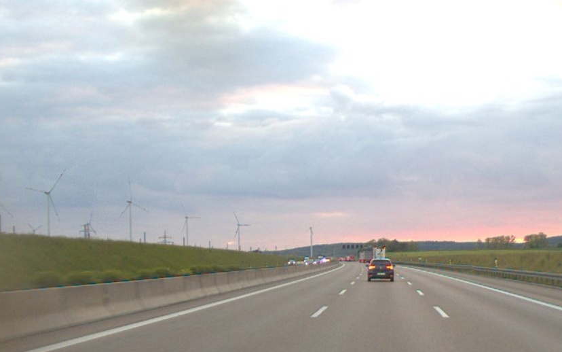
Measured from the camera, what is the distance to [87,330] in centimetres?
2232

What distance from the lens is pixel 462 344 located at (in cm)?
1826

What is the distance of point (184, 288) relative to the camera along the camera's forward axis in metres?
37.3

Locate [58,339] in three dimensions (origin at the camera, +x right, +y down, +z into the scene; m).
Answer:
(-3.96, 2.80, 20.14)

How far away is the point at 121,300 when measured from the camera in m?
28.6

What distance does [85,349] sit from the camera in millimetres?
17899

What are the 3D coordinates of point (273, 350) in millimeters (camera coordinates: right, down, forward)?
(-126, 2676, 17649)

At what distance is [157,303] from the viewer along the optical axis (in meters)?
32.1

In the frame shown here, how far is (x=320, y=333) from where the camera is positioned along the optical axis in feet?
69.8

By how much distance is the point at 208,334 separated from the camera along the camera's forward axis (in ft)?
70.5

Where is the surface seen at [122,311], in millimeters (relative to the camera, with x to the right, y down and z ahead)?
(-3947, 3246, 28052)

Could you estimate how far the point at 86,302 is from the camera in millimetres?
25391
